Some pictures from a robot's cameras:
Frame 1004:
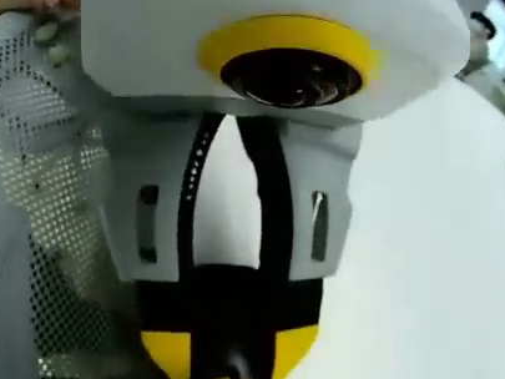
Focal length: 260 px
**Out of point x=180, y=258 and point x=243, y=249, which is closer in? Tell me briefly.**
Point x=180, y=258 is the nearer one.

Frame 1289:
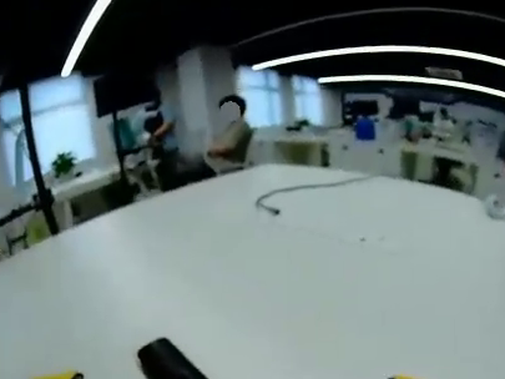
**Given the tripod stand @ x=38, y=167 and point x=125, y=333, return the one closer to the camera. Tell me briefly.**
Point x=125, y=333 is closer.

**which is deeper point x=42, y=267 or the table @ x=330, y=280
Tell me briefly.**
Point x=42, y=267 is the farther one.

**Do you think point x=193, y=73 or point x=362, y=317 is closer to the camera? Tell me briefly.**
Point x=362, y=317 sits closer.

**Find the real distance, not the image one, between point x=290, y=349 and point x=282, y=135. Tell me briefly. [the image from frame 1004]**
About 8.9 centimeters.

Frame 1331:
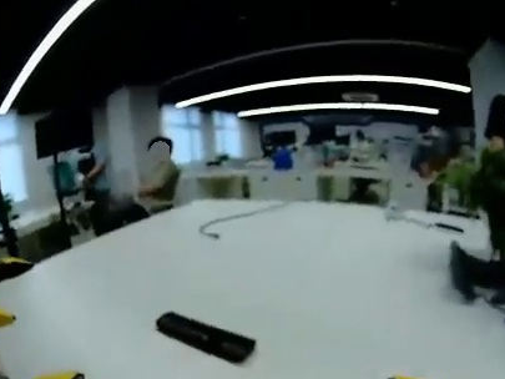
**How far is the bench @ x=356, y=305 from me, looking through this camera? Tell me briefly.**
About 35.8 centimeters.

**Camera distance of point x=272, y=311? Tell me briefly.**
That's 36.1 centimeters.

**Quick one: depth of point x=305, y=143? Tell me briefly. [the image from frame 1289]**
It's about 309.3 centimeters away.

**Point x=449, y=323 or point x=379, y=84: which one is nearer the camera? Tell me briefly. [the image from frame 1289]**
The nearer one is point x=449, y=323.

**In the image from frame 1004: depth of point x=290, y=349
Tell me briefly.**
10.0 centimeters from the camera.

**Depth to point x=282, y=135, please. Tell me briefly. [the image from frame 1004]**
8.8 centimeters.

